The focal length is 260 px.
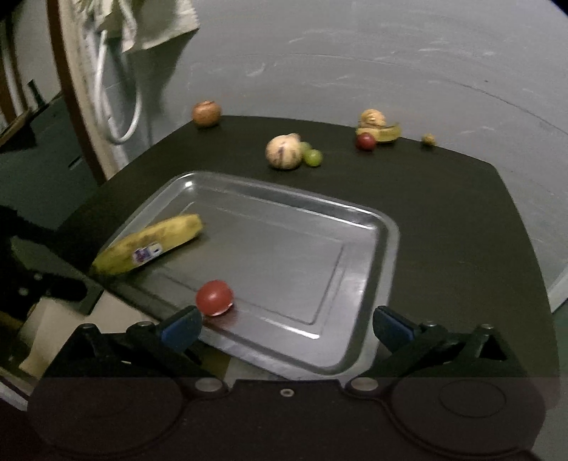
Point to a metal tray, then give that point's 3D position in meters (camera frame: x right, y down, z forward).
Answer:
[373,248], at (0.098, 0.006, 0.299)

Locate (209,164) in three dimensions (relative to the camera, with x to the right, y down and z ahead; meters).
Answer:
(-0.139, -0.137, 0.436)

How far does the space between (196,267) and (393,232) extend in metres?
0.23

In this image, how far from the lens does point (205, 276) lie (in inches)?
10.84

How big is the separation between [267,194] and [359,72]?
0.35 metres

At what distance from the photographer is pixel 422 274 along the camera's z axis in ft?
0.90

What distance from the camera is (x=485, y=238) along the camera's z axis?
0.31m

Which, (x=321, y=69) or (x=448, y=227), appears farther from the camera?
(x=321, y=69)

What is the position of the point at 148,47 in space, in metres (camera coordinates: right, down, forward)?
(-0.348, -0.483, 0.450)

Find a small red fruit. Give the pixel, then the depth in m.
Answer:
[365, 141], 0.447 m

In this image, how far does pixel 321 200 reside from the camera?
33.6cm

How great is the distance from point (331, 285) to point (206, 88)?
0.61 m

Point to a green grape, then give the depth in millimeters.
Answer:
(312, 156), 408 millimeters

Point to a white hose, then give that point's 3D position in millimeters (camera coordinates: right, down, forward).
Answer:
[138,109], at (-441, -393, 613)

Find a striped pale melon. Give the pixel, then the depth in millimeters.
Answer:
(283, 152), 382 millimeters

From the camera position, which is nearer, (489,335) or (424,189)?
(489,335)

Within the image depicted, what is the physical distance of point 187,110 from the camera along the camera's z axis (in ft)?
2.12

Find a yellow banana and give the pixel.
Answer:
(149, 244)

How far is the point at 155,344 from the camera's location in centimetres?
7.2

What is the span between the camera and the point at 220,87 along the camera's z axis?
572mm

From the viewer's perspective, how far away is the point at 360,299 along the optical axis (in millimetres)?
254

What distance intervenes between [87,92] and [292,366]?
0.85m

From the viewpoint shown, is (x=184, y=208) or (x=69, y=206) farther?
(x=69, y=206)
